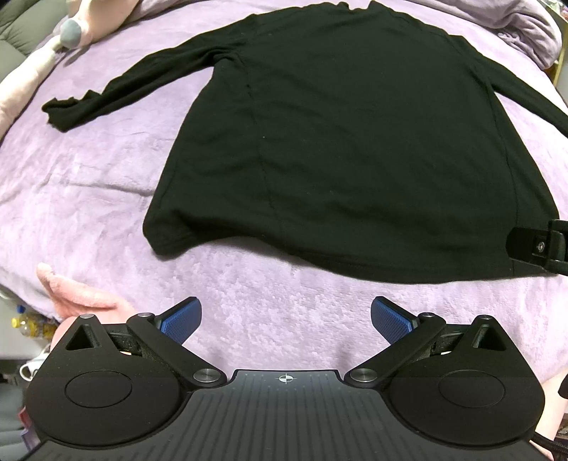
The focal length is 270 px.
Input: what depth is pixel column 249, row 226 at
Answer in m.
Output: roughly 0.208 m
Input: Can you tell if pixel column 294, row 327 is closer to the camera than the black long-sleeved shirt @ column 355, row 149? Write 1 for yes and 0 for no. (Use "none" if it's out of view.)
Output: 1
